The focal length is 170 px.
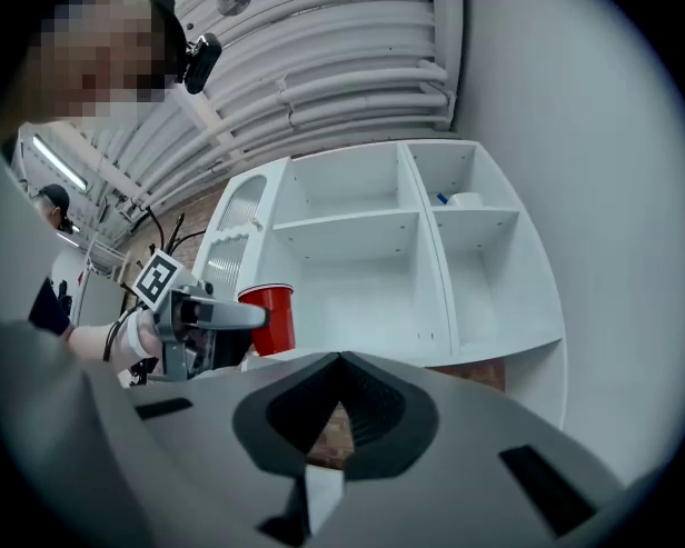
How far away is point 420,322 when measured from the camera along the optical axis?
41.1 centimetres

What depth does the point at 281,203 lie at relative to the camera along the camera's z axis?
0.494 metres

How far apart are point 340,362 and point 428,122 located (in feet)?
5.214

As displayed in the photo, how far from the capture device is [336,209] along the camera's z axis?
712 mm

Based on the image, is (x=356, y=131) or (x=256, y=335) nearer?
(x=256, y=335)

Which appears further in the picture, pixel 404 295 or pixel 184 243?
pixel 184 243

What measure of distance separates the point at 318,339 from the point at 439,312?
15.42 inches

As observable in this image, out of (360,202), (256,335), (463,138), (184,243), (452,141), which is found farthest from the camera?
(184,243)

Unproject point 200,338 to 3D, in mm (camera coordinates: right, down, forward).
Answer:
(-190, 88, 178)

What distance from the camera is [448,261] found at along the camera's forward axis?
533mm

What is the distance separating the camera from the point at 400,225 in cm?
40.7

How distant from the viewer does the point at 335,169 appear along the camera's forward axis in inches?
22.84

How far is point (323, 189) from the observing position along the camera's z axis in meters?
0.671

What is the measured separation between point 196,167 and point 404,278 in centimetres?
183.1

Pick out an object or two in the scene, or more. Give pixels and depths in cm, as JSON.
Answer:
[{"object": "cup", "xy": [270, 318], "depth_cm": 19.1}]

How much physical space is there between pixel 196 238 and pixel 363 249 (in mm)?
1307

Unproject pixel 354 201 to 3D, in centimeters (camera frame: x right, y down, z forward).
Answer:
(5.2, -32.0, 70.7)

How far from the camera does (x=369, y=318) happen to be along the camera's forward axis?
529 millimetres
